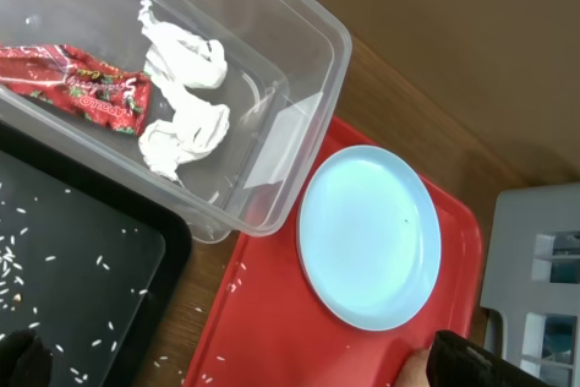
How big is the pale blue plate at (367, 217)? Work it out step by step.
True span: about 18.7 cm
Opposite edges: (370, 146), (370, 330)
Span in pixels = 330 - 146 = 184 px
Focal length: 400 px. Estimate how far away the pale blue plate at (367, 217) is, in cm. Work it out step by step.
Distance = focal length * true span / span in pixels = 400 * 18.7 / 184 = 40.7 cm
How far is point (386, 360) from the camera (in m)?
0.406
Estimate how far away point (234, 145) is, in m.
0.364
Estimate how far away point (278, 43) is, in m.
0.350
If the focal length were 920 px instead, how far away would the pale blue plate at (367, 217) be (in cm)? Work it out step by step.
Distance = focal length * true span / span in pixels = 920 * 18.7 / 184 = 93.5 cm
